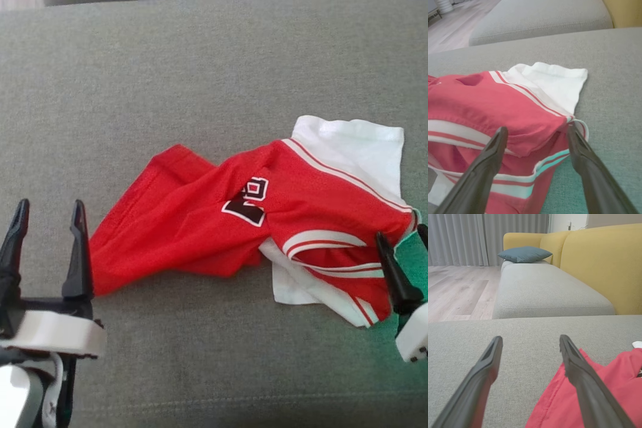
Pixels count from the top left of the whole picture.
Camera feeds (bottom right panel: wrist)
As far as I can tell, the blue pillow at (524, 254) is 1.6 m from the camera.
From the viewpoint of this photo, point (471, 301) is 1.5 m away.
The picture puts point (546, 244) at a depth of 2.1 m.
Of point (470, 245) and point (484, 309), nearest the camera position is point (484, 309).
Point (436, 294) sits 1.7 m from the camera.
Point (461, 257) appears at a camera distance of 3.3 m.
